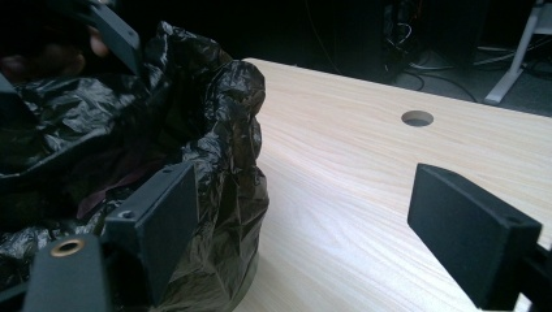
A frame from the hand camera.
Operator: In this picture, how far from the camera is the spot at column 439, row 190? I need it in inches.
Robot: 3.2 in.
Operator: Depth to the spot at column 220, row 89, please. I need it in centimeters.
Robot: 22.3 cm.
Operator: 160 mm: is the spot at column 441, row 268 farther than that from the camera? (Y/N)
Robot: Y.
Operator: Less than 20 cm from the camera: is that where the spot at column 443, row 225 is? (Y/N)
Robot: Y.
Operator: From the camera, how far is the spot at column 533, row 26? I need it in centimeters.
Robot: 143.4 cm.
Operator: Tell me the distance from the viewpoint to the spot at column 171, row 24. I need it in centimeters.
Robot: 119.2 cm.
